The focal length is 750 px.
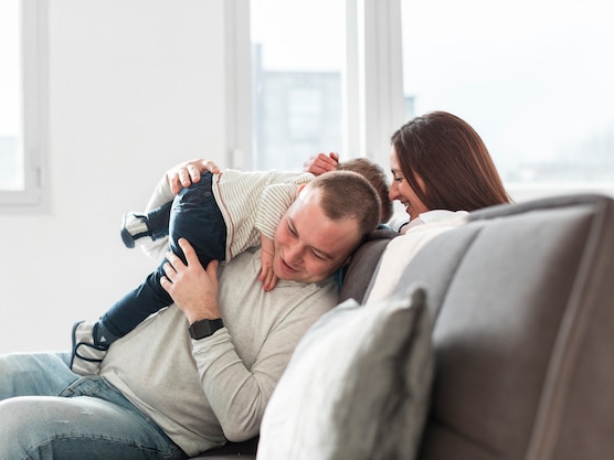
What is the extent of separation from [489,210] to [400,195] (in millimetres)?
864

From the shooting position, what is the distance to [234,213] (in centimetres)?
171

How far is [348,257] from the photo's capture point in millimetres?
1687

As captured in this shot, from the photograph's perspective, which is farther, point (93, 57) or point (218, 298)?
point (93, 57)

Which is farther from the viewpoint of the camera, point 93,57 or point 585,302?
point 93,57

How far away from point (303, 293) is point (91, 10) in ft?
6.59

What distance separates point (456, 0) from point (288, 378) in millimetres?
2987

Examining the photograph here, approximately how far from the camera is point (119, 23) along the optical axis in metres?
3.15

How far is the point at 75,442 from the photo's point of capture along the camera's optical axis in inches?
57.3

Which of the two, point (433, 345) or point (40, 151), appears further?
point (40, 151)

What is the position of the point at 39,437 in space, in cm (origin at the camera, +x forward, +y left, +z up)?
(142, 51, -39)

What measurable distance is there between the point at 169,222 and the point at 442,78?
205 cm

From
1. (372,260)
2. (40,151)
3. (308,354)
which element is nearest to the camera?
(308,354)

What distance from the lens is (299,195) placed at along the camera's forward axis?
1.63m

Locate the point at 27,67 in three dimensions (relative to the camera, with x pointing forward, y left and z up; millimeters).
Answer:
(3067, 1147, 665)

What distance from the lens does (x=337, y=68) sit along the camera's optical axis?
11.6 feet

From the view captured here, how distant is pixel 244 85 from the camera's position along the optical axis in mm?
3313

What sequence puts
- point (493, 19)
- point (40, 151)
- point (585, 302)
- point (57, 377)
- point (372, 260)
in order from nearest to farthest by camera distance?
point (585, 302)
point (372, 260)
point (57, 377)
point (40, 151)
point (493, 19)

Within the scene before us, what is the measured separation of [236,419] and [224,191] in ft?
1.80

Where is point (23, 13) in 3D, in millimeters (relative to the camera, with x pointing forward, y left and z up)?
(3057, 1157, 884)

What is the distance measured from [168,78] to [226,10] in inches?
15.9

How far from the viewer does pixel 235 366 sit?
59.1 inches

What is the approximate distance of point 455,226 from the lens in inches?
48.4
